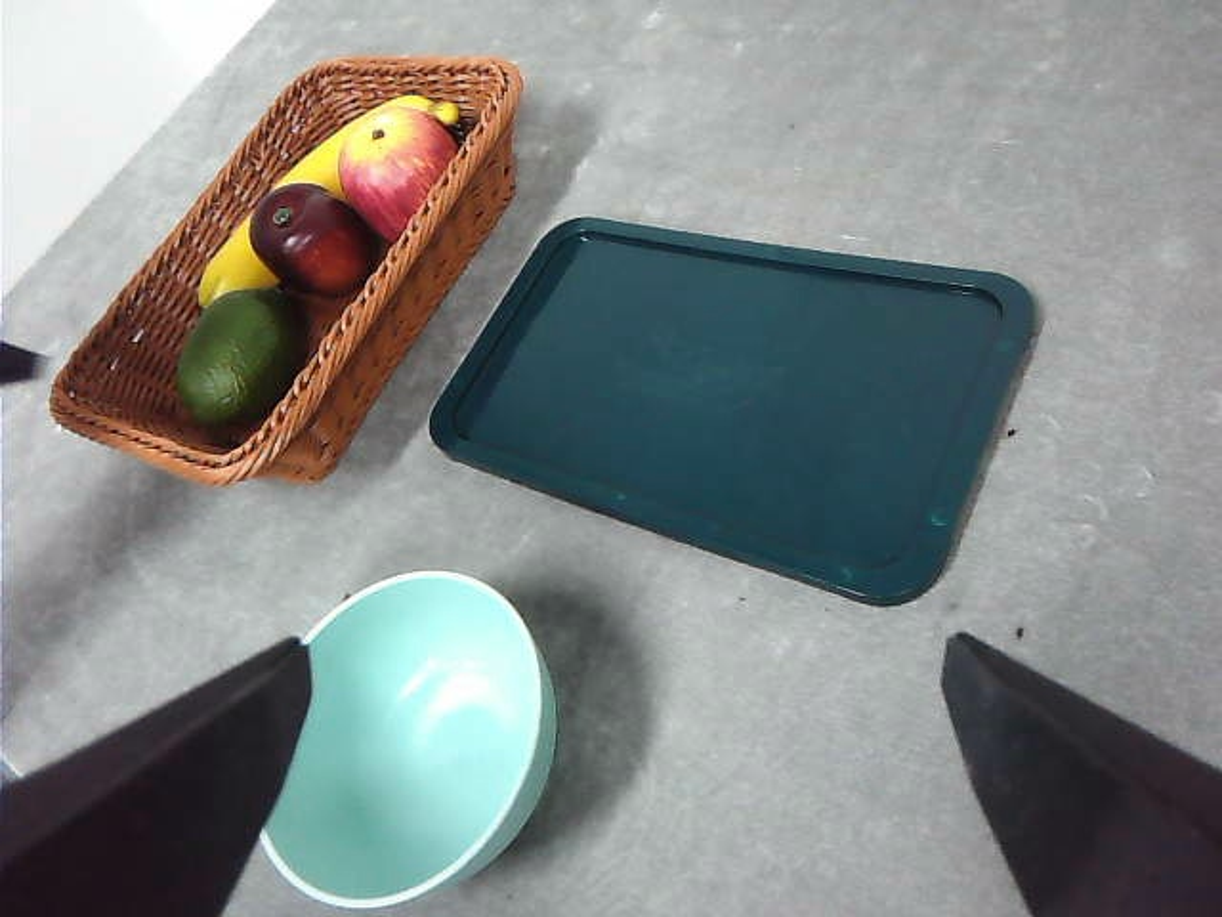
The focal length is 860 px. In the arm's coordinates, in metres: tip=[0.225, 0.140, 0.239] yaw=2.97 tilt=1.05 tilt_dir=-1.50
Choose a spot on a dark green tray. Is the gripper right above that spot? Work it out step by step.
Dark green tray: pixel (743, 392)
Spot straight below the gripper: (870, 905)
Offset right in the picture ~ -0.021 m
Offset up in the picture ~ 0.213 m
Picture right, in the arm's axes = (cos(yaw), sin(yaw)) = (cos(2.97), sin(2.97)) = (-0.985, 0.171)
Picture up, in the arm's axes = (-sin(yaw), cos(yaw)) = (-0.171, -0.985)
Move = offset right * picture right + offset up * picture up = -0.021 * (-0.985, 0.171) + 0.213 * (-0.171, -0.985) = (-0.016, -0.213) m
Target = tip + move = (0.225, 0.140) + (-0.016, -0.213) = (0.209, -0.073) m
Length of the move = sqrt((-0.016)**2 + (-0.213)**2) = 0.214 m
Lined up (within 0.02 m)? 0.214 >= 0.02, so no
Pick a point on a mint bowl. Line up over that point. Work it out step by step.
Mint bowl: pixel (411, 734)
Spot straight below the gripper: (870, 905)
Offset right in the picture ~ -0.178 m
Offset up in the picture ~ 0.072 m
Picture right, in the arm's axes = (cos(yaw), sin(yaw)) = (cos(2.97), sin(2.97)) = (-0.985, 0.171)
Picture up, in the arm's axes = (-sin(yaw), cos(yaw)) = (-0.171, -0.985)
Move = offset right * picture right + offset up * picture up = -0.178 * (-0.985, 0.171) + 0.072 * (-0.171, -0.985) = (0.163, -0.101) m
Target = tip + move = (0.225, 0.140) + (0.163, -0.101) = (0.388, 0.039) m
Length of the move = sqrt(0.163**2 + (-0.101)**2) = 0.192 m
Lined up before the move (within 0.02 m)? 0.192 >= 0.02, so no
